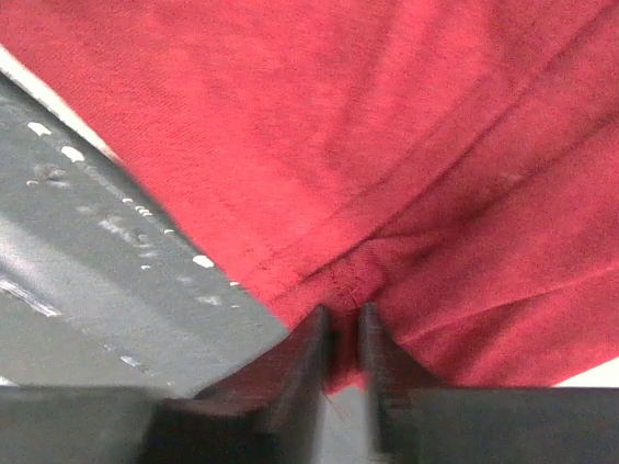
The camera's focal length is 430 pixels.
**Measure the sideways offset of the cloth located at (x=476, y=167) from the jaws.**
right 39 mm

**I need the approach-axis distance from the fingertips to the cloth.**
19 mm

